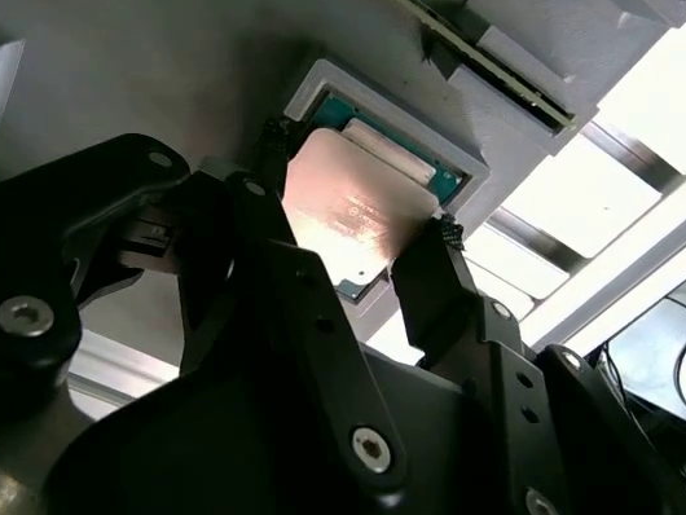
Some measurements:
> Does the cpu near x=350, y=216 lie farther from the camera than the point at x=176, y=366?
No.
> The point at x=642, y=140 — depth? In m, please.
Approximately 0.160 m.
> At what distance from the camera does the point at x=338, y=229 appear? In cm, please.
Approximately 14.7 cm.
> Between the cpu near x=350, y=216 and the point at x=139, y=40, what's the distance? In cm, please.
Approximately 7.3 cm.
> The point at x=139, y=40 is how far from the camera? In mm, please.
Approximately 129 mm.
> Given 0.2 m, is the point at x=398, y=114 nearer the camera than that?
Yes.
